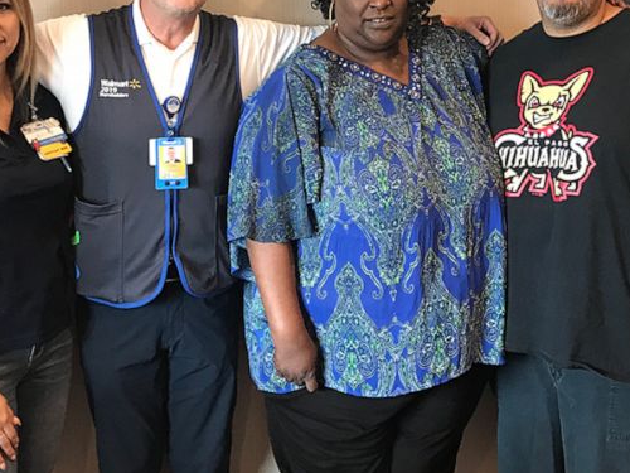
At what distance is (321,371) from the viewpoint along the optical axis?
6.87 feet

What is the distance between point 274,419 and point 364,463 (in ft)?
0.77

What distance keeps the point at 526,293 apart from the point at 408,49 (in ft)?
1.95

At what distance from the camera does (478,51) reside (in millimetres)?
2224

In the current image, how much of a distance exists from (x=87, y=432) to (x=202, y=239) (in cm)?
72

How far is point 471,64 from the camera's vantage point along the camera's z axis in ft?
7.12

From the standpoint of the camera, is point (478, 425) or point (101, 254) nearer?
point (101, 254)

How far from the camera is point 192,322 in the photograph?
2.24m

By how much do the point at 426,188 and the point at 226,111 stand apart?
1.64ft

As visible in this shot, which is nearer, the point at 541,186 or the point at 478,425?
the point at 541,186

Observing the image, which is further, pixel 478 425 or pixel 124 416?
pixel 478 425

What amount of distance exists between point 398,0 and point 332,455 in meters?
1.01

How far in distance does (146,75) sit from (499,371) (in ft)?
3.50

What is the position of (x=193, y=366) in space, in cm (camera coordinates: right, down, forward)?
(-29, 30, 228)

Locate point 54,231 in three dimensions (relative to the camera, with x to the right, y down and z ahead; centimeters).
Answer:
(-56, -1, 207)

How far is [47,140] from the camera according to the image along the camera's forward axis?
6.61ft

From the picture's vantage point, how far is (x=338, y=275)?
6.60 ft

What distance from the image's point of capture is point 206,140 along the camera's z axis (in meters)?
2.13

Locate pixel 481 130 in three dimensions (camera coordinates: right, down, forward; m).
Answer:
(0.37, -0.23, 2.09)

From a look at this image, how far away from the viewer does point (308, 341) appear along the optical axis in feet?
6.70

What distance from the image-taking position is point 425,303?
2.00m
